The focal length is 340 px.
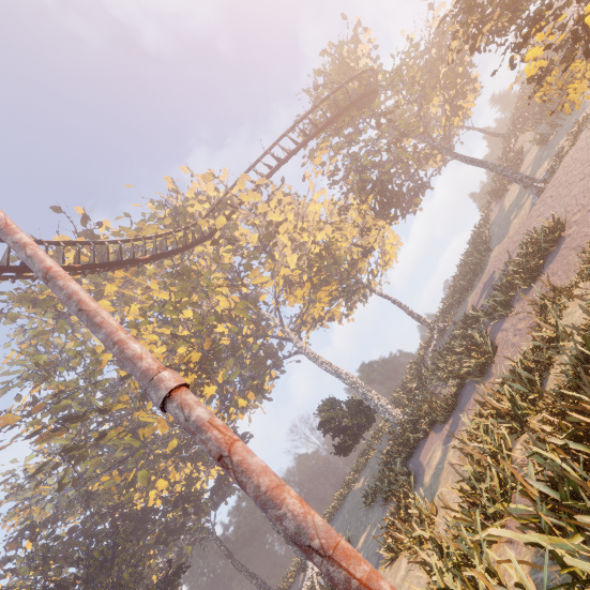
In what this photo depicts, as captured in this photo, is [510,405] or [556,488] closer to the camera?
[556,488]

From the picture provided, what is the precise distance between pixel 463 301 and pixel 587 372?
2566 centimetres

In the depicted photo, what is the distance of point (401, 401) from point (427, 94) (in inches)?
1037

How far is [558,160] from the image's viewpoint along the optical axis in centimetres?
2231

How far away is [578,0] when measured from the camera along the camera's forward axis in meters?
7.34

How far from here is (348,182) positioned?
32641 millimetres

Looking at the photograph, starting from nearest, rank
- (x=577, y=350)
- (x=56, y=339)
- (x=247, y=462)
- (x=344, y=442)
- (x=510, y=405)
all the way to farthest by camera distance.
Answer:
(x=247, y=462)
(x=577, y=350)
(x=510, y=405)
(x=344, y=442)
(x=56, y=339)

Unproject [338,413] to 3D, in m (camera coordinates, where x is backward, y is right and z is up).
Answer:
(-28.57, 3.63, -9.79)

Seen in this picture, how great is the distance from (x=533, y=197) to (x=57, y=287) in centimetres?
2808

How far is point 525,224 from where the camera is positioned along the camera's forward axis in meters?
22.9

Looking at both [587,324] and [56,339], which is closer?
[587,324]

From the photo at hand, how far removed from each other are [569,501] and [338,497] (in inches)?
1414

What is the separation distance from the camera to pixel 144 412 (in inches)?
1071

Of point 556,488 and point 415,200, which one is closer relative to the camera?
point 556,488

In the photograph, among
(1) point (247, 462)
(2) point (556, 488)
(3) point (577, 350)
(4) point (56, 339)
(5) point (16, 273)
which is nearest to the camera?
(1) point (247, 462)

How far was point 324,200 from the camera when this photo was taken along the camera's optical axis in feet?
109

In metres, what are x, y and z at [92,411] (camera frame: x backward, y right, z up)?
(-25.10, -14.68, -8.44)

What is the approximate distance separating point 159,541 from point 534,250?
1644 inches

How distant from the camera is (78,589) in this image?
1199 inches

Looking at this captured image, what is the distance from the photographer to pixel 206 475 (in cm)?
3912

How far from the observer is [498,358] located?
47.8 ft

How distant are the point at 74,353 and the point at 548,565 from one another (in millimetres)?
28406

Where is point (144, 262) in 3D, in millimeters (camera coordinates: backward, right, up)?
(-24281, -10710, 2308)
